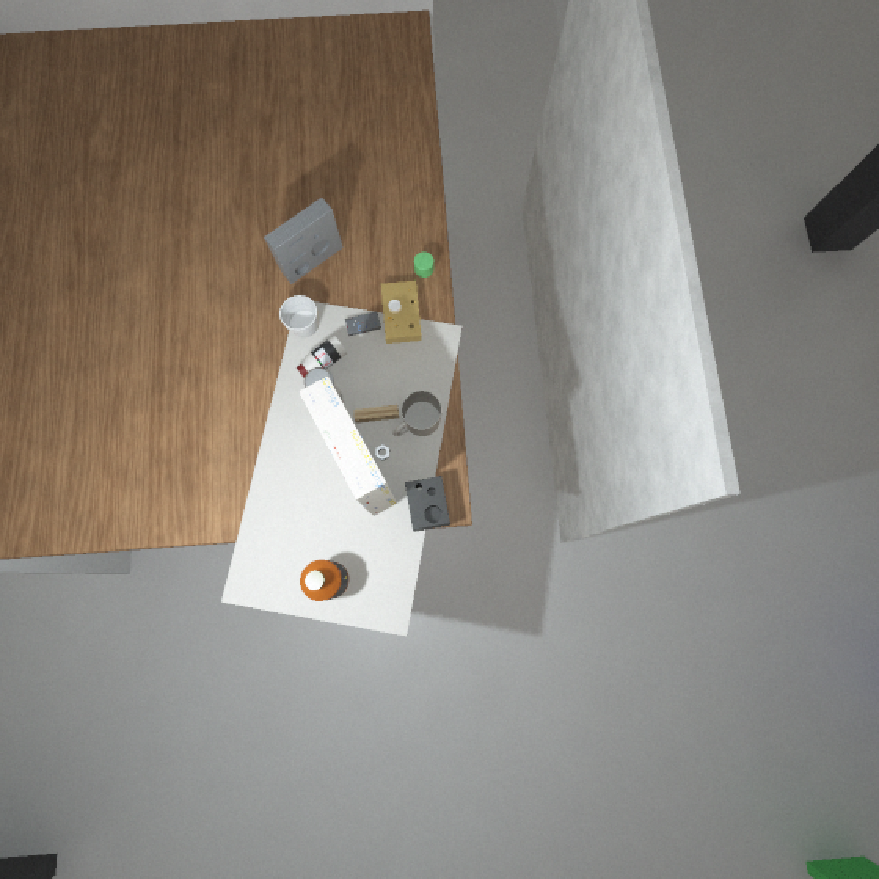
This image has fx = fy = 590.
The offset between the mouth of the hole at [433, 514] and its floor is 21 mm.
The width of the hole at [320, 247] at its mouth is 43 mm.
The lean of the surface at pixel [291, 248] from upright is 1°.
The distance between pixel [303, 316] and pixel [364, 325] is 129 mm.
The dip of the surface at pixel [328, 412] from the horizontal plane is 0°.
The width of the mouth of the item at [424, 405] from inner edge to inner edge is 73 mm.
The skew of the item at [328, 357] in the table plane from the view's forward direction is 50°.
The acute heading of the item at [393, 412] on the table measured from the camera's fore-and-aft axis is 82°.
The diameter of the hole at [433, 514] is 33 mm.
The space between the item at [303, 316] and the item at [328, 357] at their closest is 35 mm.
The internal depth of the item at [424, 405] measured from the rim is 62 mm.
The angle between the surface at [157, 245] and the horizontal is 0°.
